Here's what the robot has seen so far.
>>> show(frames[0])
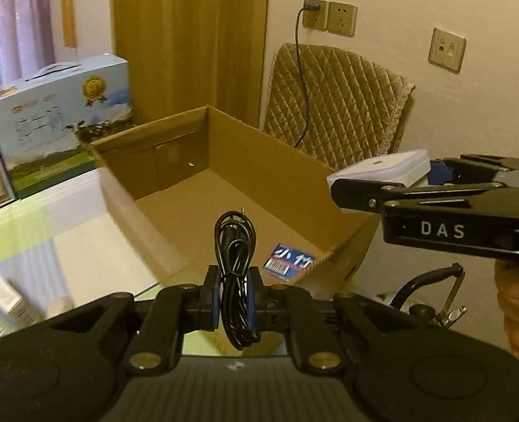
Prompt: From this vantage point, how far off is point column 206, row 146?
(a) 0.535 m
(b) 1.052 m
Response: a

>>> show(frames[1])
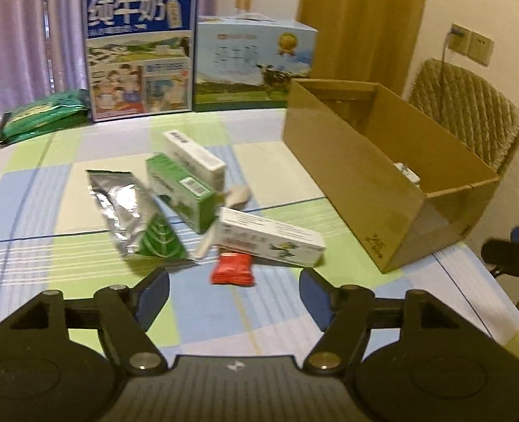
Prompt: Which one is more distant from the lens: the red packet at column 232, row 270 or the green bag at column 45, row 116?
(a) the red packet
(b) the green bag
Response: b

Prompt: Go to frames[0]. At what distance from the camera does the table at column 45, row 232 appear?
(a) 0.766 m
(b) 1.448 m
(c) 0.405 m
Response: c

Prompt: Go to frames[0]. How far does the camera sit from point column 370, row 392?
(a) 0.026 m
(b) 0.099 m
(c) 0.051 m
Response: c

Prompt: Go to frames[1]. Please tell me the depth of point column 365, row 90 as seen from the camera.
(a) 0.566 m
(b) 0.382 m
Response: a

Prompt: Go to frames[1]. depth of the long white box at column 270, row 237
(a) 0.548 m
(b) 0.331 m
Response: b

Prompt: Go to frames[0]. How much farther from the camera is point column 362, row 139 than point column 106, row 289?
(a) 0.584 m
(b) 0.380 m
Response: b

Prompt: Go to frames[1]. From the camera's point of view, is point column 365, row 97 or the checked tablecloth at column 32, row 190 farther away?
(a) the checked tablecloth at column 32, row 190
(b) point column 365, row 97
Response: b

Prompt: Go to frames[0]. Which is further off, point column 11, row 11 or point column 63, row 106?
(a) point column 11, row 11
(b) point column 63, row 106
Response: a

